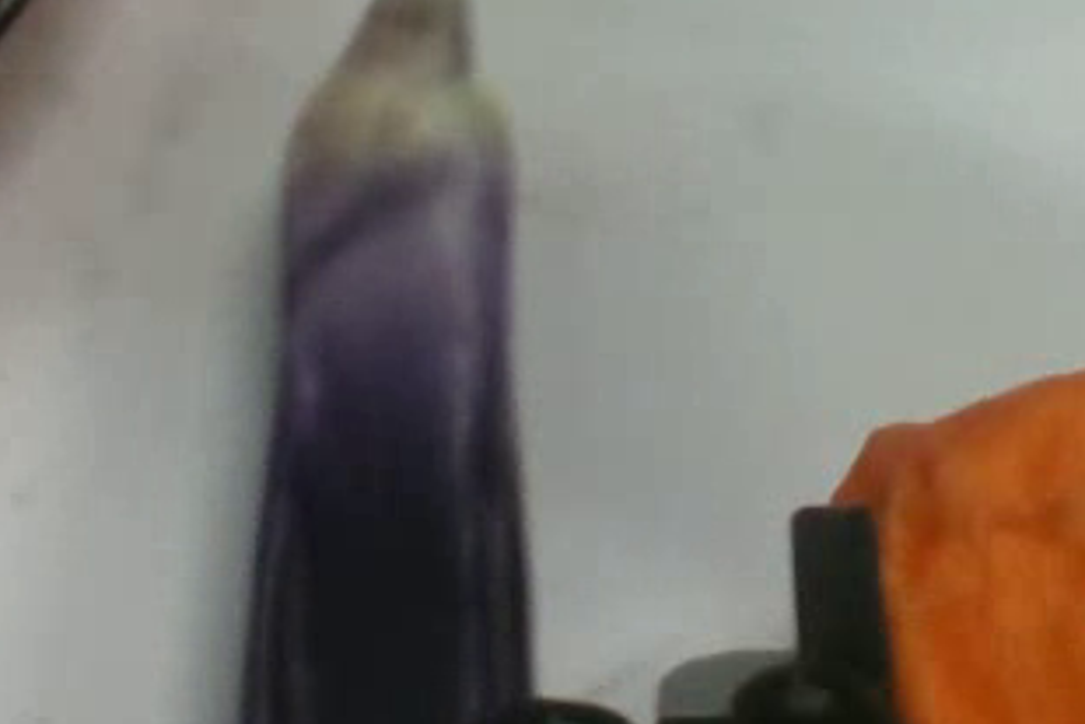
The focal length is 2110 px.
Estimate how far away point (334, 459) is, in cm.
25.9
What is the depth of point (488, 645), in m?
0.255
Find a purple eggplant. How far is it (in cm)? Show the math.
Location: (390, 634)
Edges: (272, 444), (517, 462)
Apparent size = √((517 − 272)² + (462 − 444)²) = 246 px
True size ≈ 3.0 cm
Depth = focal length × true size / apparent size = 2110 × 3.0 / 246 = 25.7 cm
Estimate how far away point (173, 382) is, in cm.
29.1
